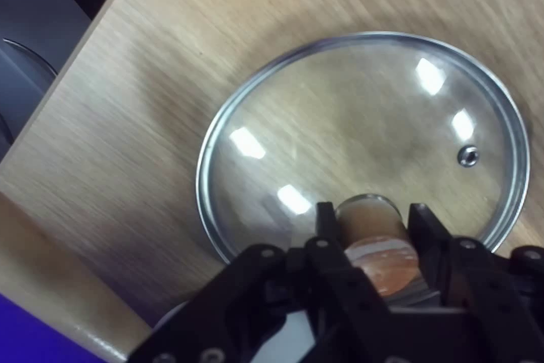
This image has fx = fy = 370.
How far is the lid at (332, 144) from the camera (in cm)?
19.8
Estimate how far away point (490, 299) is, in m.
0.091
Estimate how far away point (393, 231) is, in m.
0.155
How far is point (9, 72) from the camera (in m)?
0.618
